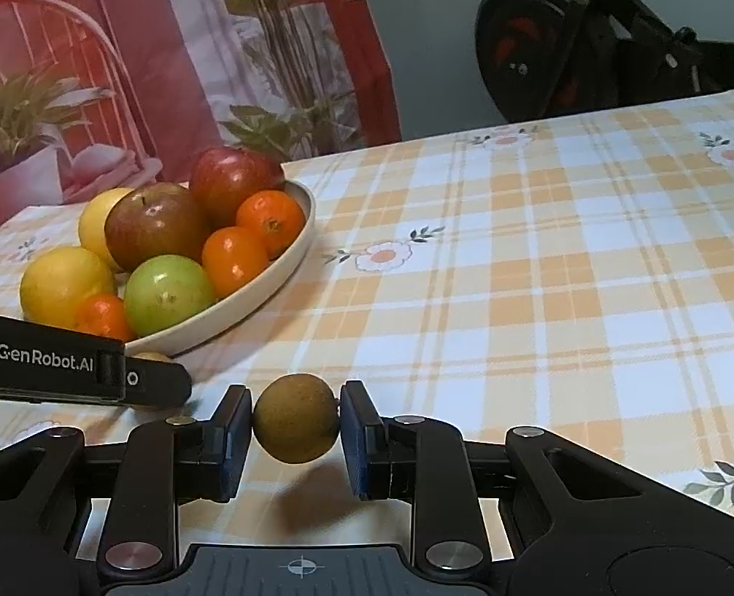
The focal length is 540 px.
In camera coordinates, the point at 80,334 has a depth of 5.6 in.
The camera depth at the point at 103,198 is 13.2 in.
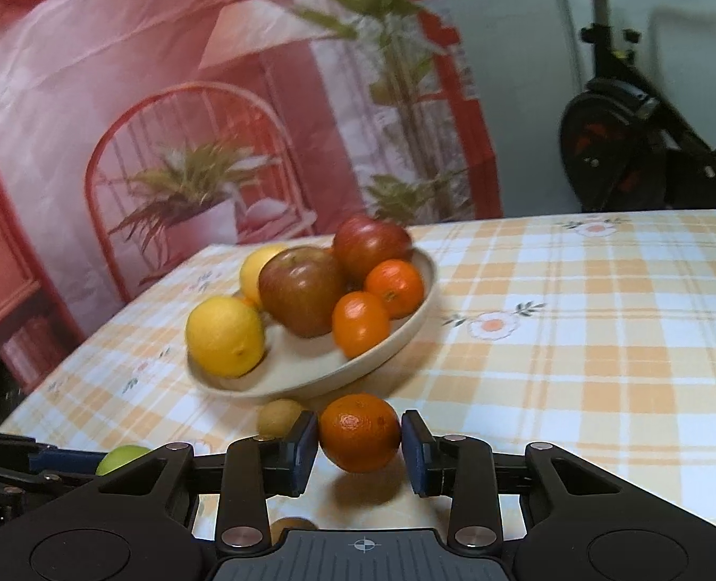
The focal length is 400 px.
In camera coordinates, the point at 29,450 has a depth of 5.6 in.
The camera depth at the point at 497,442 is 6.3 in.
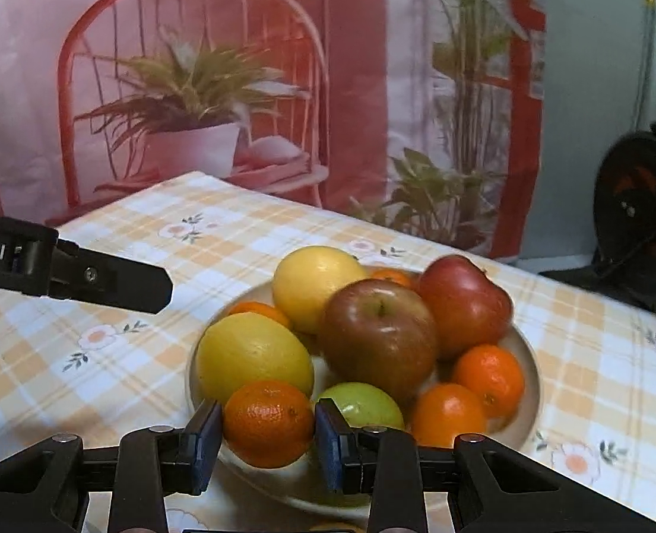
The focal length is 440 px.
In camera coordinates, the point at 474,487 has a depth of 2.8 in.
The camera depth at the point at 503,15 is 27.8 in.
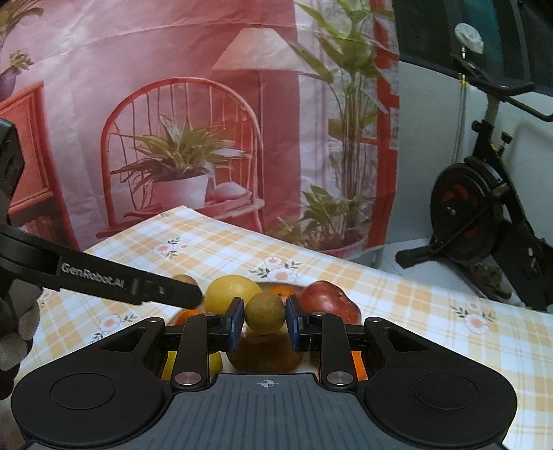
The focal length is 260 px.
In camera coordinates, the point at 231,161 has a depth of 24.7 in.
The camera depth at the point at 352,119 is 26.7 in.
